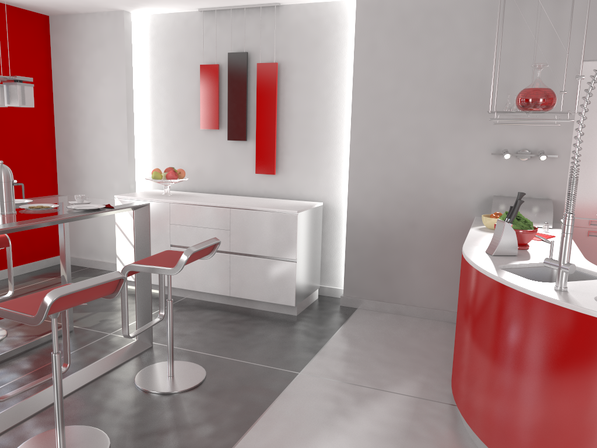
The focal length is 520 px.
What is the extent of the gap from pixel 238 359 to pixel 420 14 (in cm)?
288

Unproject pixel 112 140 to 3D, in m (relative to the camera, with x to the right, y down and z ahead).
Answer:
(-1.88, -0.84, 5.23)

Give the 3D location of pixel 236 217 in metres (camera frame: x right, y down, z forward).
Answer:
(-0.51, -0.05, 4.28)

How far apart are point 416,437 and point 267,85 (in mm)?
3250

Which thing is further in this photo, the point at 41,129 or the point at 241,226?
the point at 41,129

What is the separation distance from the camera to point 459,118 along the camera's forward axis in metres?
3.97

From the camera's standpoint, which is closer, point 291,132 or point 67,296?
point 67,296

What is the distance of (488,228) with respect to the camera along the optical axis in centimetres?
348

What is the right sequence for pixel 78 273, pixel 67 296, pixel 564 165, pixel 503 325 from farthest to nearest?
pixel 78 273 → pixel 564 165 → pixel 503 325 → pixel 67 296

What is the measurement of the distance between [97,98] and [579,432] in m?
4.95

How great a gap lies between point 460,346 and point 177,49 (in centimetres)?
388

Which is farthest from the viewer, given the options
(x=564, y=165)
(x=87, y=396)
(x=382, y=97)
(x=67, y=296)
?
(x=382, y=97)

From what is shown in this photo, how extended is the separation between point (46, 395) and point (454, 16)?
12.2ft

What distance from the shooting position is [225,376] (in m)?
3.16

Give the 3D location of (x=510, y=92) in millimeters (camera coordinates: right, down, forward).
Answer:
(1562, -969, 3810)

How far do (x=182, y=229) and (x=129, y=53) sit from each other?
1.93 metres

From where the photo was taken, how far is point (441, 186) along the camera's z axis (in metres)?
4.10

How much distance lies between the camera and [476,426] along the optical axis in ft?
8.00

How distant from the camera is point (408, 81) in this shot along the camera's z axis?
407 centimetres

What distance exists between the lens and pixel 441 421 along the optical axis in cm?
273

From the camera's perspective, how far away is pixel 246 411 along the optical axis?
9.09ft

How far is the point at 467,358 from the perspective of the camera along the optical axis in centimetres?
256

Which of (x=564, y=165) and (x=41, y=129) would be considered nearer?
(x=564, y=165)
